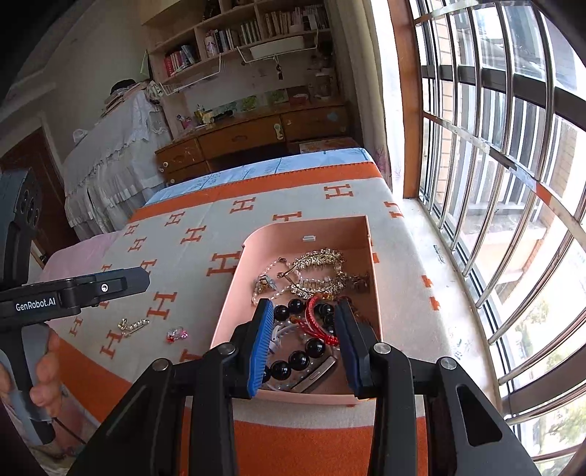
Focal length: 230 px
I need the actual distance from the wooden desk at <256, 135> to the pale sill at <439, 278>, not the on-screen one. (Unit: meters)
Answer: 1.073 meters.
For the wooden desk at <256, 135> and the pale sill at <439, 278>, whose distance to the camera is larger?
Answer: The wooden desk.
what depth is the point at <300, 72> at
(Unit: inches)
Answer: 47.1 inches.
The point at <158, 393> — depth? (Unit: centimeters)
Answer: 5.0 centimeters.
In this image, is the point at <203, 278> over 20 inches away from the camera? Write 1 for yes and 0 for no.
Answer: 0
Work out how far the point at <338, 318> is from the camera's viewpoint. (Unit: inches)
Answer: 4.2 inches.
